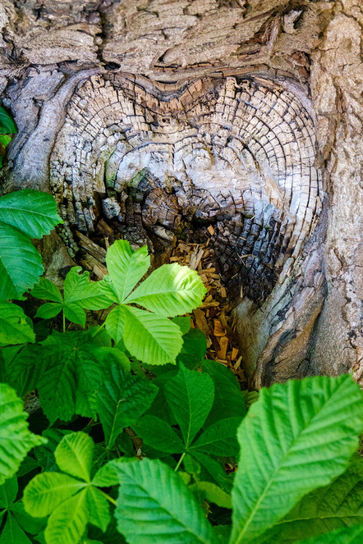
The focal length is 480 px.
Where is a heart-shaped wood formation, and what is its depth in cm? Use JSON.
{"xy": [193, 168], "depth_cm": 63.3}
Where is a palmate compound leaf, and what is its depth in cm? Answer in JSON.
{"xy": [72, 374], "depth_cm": 43.3}
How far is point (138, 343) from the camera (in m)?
0.409
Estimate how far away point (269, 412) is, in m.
0.311
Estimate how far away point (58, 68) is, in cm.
56.8
